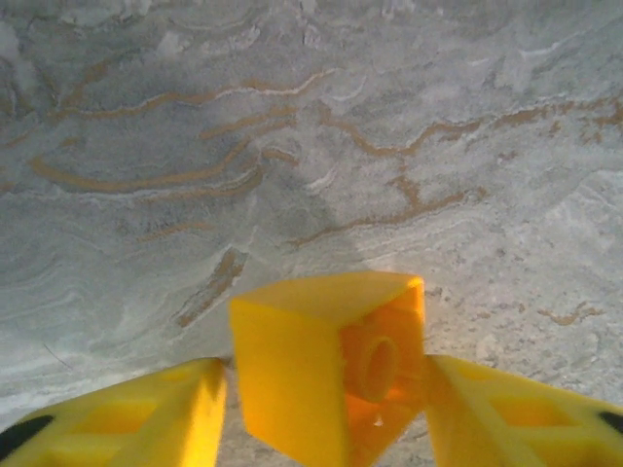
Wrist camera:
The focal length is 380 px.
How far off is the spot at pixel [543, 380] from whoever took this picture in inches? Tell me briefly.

Somewhere near 3.8 inches.

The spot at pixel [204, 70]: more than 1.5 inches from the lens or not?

Yep

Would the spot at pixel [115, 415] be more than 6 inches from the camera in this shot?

Nope

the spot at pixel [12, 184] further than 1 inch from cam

Yep

